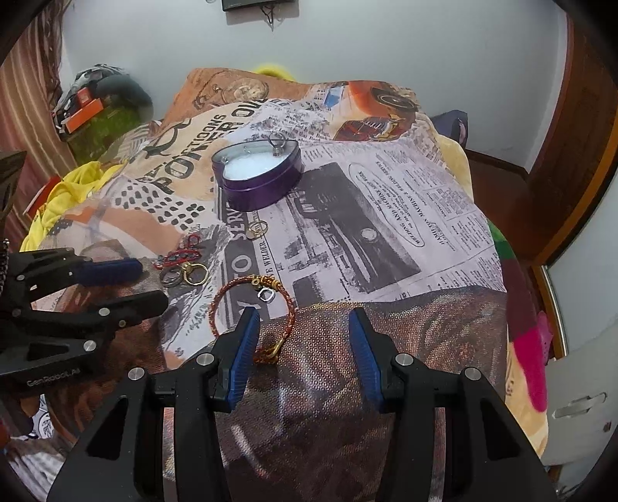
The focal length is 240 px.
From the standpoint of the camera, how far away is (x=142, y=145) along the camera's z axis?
59.4 centimetres

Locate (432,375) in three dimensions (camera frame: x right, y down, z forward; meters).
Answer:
(0.046, 0.042, 0.066)

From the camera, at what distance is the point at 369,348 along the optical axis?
85 mm

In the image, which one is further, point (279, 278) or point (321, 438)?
point (279, 278)

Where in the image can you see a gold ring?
(257, 228)

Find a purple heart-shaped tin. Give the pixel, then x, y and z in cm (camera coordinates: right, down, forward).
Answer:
(263, 185), at (-3.4, -6.2, 20.7)

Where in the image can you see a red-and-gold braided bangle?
[251,305]

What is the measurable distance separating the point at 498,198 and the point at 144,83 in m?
2.48

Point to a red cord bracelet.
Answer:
[182,255]

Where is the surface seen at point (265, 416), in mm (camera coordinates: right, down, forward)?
(-19, 85, 104)

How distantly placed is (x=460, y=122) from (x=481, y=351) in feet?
4.51

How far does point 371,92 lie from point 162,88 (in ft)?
4.71

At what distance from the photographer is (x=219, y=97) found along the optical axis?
0.49m

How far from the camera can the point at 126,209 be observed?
0.21m

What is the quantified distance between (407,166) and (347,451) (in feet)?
0.93

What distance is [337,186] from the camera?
0.23 m

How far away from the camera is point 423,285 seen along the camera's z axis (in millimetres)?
149

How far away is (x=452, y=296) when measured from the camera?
0.469 feet

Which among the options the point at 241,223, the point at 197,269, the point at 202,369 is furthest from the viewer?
the point at 241,223

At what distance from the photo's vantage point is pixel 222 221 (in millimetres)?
208

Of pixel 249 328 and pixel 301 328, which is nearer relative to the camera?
pixel 249 328
